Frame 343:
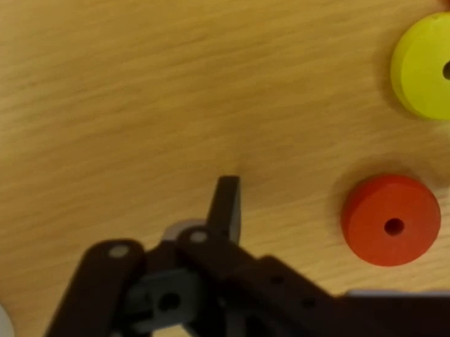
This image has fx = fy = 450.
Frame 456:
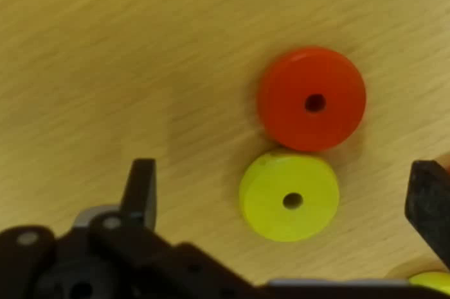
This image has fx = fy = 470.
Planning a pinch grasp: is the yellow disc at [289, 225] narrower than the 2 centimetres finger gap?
No.
